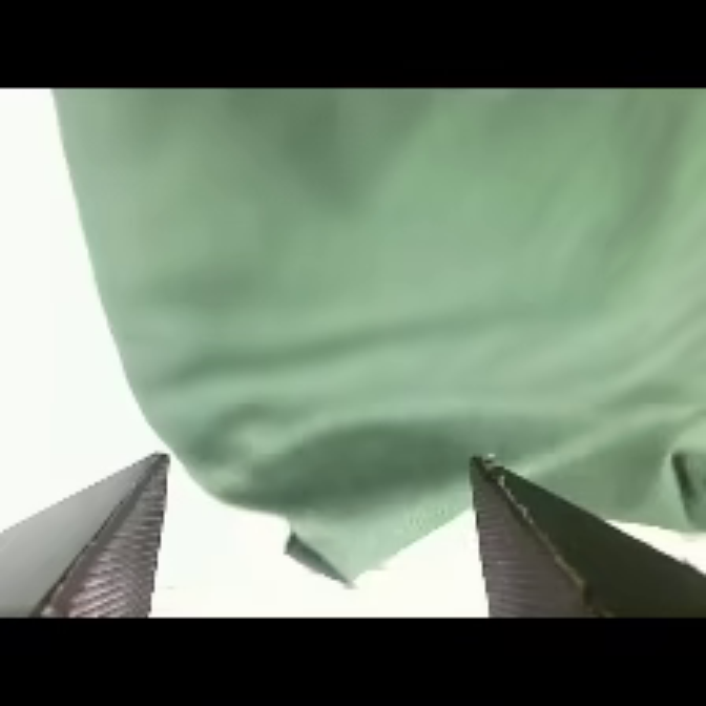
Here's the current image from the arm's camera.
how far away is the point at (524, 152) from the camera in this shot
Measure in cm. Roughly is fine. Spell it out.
eighteen centimetres
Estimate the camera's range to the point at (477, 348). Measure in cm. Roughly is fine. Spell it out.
twenty-three centimetres
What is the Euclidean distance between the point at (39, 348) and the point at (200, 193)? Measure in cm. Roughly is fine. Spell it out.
five centimetres
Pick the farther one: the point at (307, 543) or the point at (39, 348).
the point at (307, 543)
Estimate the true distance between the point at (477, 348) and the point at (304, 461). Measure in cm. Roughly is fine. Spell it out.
six centimetres
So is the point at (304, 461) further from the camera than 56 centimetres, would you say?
no
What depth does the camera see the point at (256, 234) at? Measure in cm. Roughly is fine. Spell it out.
seventeen centimetres
